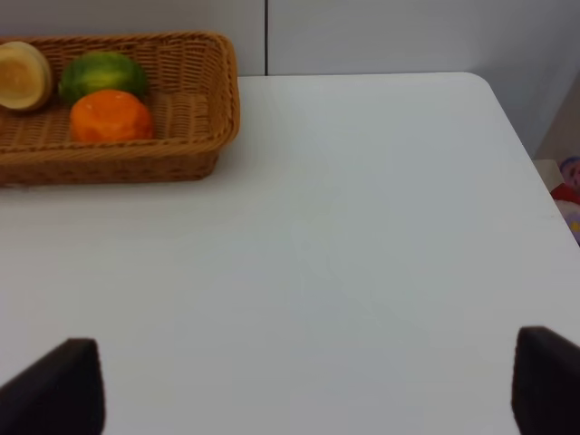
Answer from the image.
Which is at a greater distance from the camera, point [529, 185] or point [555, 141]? Point [555, 141].
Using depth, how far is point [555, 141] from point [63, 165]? About 66.4 cm.
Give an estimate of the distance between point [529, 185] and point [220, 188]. About 30.8 cm.
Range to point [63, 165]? About 49.5 cm.
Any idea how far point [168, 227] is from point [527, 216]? About 33.7 cm.
